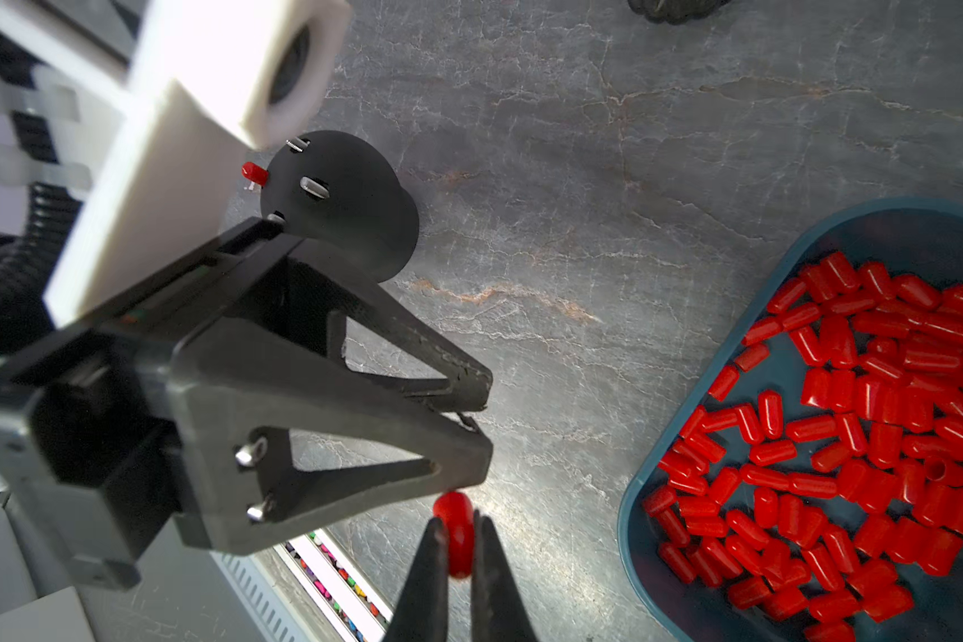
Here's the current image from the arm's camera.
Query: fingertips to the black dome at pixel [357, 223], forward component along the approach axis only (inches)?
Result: 8.8 inches
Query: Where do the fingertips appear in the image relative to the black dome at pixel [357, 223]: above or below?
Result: Below
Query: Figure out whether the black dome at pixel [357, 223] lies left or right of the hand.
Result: Left
